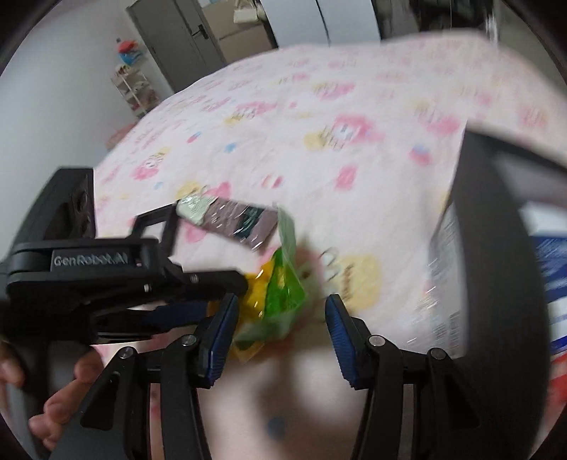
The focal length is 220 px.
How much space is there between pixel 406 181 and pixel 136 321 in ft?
0.838

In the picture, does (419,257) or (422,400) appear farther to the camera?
(419,257)

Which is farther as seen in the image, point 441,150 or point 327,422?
point 441,150

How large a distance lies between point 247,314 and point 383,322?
8.5cm

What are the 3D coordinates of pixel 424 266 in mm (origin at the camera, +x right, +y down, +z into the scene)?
(103, 18, 131)

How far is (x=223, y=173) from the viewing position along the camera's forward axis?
0.262 m

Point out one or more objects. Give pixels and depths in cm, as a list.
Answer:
- packet [280, 293]: 12.3 cm

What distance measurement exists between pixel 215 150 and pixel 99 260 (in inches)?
10.87

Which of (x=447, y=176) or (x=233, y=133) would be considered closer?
(x=447, y=176)

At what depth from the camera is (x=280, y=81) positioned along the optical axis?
1.362 feet

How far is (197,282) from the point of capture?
0.368 feet

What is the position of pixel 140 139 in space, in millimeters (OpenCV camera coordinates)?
(-436, -318, 524)

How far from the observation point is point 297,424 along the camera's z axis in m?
0.100

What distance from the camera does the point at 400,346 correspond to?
0.109 metres

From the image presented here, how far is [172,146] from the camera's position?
363 mm

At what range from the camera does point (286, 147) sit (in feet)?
0.818

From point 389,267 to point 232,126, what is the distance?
320 mm

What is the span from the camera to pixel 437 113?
0.219 m
